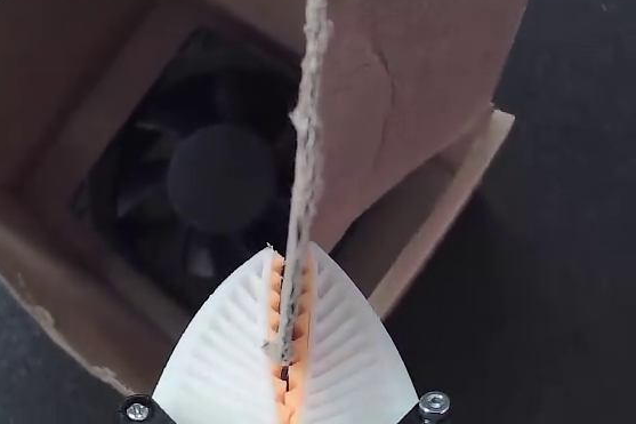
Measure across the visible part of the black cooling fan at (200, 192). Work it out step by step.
Actual size ≈ 10.4 cm
Edge pixels: (144, 270), (290, 67)
Apparent size = √((290 - 144)² + (270 - 67)²) = 250 px
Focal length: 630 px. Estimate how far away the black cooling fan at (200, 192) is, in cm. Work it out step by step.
Depth = focal length × actual size / apparent size = 630 × 10.4 / 250 = 26.2 cm
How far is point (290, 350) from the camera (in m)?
0.118
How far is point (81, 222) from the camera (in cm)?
26.4
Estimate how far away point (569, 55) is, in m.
0.249
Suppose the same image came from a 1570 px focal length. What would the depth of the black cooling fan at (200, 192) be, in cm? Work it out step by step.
Depth = focal length × actual size / apparent size = 1570 × 10.4 / 250 = 65.3 cm
